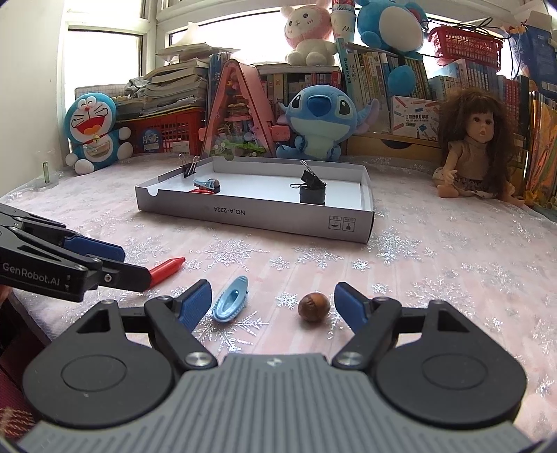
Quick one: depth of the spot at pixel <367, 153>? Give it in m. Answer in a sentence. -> The range from the camera to the spot at pixel <367, 153> is 0.563 meters.
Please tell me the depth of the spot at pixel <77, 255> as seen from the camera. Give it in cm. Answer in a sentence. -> The camera sees the spot at pixel <77, 255> at a depth of 12.3 centimeters.
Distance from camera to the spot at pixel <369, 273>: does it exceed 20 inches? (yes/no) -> No.
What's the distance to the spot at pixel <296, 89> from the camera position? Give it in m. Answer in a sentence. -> Measured from the camera, the spot at pixel <296, 89> is 0.615 meters away.
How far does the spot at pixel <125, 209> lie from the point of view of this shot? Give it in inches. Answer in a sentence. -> From where the picture was taken, the spot at pixel <125, 209> is about 13.3 inches away.
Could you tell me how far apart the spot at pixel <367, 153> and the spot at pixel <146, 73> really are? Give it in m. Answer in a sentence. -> Going straight from the spot at pixel <367, 153> to the spot at pixel <146, 73> covers 0.902 meters.
